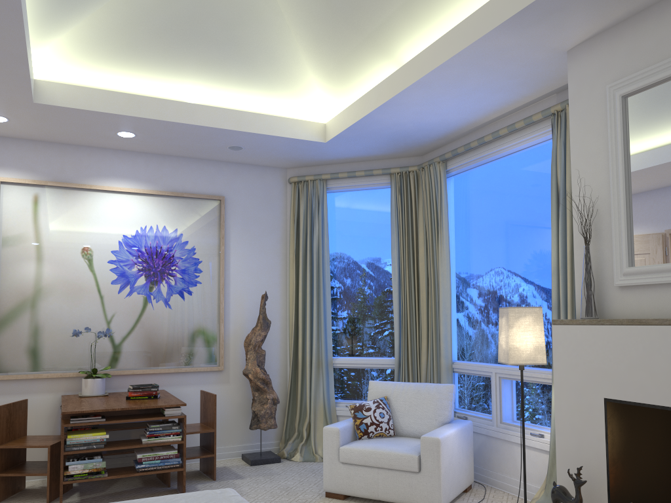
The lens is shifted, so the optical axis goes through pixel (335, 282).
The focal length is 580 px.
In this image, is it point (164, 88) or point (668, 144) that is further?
point (164, 88)

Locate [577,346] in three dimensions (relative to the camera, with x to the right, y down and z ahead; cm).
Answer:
(114, 30, 274)

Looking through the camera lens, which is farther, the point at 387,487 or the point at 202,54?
the point at 202,54

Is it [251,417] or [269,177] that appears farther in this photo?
[269,177]

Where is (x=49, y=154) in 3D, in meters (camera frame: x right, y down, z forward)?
(-2.16, -0.96, 4.38)

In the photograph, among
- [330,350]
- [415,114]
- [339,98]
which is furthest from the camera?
[330,350]

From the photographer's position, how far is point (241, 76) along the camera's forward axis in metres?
4.08

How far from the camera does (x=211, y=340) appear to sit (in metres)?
4.81

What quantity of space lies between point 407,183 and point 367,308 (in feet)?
3.62

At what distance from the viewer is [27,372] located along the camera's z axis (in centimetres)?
422

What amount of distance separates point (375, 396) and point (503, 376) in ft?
2.89

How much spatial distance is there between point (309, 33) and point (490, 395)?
108 inches

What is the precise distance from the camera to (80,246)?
442 centimetres

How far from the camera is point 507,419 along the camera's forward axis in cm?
388

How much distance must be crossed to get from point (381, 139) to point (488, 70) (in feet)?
4.29

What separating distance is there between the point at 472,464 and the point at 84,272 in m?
3.16

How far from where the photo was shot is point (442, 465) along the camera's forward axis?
338cm

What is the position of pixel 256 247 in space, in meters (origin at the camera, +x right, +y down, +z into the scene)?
(-0.68, -0.30, 5.03)

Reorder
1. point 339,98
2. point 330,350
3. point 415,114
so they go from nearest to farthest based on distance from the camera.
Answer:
point 415,114 < point 339,98 < point 330,350

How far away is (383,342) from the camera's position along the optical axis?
16.1 feet

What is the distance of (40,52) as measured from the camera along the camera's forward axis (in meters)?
3.60

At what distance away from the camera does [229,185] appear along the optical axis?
4.96 m

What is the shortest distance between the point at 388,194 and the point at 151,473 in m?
2.86
